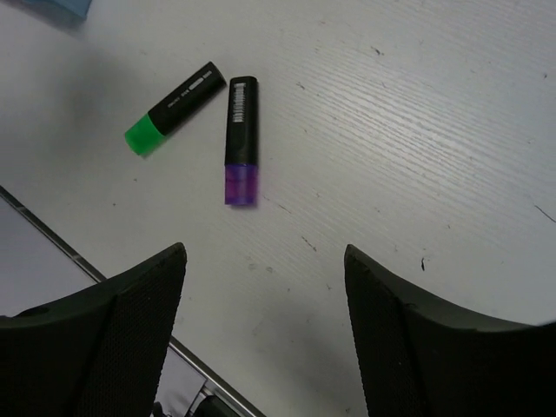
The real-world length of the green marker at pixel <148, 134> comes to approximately 10.5 centimeters.
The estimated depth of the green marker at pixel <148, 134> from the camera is 30.2 centimeters.
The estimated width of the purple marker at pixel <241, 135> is 2.5 centimeters.
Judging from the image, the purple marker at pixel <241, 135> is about 10.4 centimeters long.
